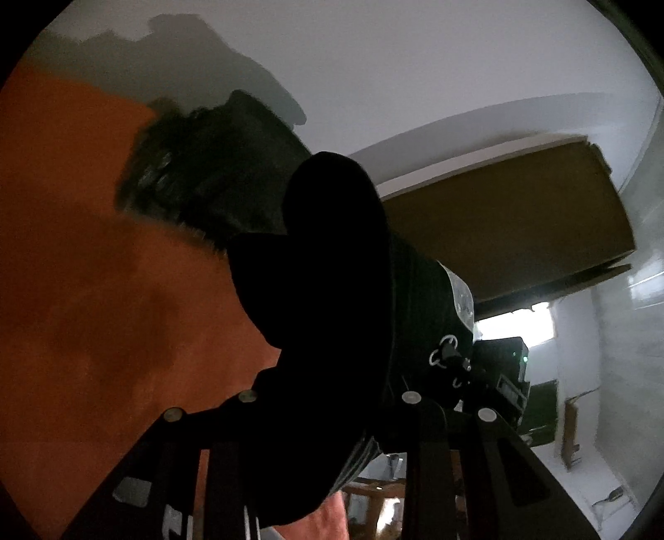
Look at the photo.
which nearer the spot at (129, 200) vs the spot at (471, 160): the spot at (129, 200)
measured depth of the spot at (146, 387): 280 mm
deeper object, the spot at (438, 207) vs the spot at (138, 148): the spot at (438, 207)
the spot at (144, 374) distance from lens: 283 mm
range to the spot at (227, 116): 420 mm
